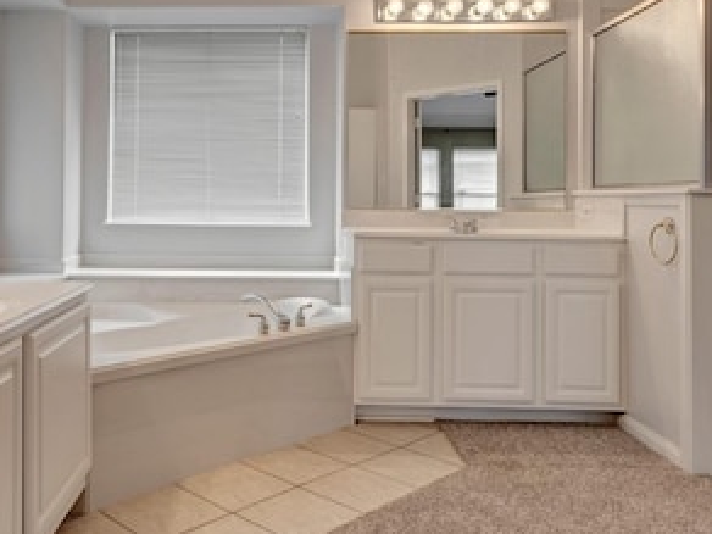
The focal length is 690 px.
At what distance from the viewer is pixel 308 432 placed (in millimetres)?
3193

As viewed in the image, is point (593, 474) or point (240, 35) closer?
point (593, 474)

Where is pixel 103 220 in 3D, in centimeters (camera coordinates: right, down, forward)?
(-155, -28, 402)

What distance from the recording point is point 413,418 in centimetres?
349

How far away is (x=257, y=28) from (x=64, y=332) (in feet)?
8.72

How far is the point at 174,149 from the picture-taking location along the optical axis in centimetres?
404

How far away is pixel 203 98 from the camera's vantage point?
403 centimetres

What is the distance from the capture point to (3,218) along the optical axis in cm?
364

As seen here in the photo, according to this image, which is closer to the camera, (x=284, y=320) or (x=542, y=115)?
(x=284, y=320)

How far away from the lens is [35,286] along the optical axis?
6.57 ft

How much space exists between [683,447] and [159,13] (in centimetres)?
324

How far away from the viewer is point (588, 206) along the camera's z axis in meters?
3.76

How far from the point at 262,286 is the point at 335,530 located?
1.66 m

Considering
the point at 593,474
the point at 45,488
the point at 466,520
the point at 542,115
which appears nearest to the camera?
the point at 45,488

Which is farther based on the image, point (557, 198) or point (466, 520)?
point (557, 198)

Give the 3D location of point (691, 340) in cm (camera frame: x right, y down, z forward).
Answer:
(127, 25, 303)

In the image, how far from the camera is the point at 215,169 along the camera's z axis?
411 centimetres

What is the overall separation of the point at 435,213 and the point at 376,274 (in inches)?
28.8

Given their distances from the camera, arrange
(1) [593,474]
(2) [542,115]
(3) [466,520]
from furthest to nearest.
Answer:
(2) [542,115] → (1) [593,474] → (3) [466,520]

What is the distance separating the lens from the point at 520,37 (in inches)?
151

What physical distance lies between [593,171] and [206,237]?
2.17 metres

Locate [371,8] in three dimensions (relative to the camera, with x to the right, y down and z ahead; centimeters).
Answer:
(8, -143, 371)

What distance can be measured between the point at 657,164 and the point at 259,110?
2.10 metres
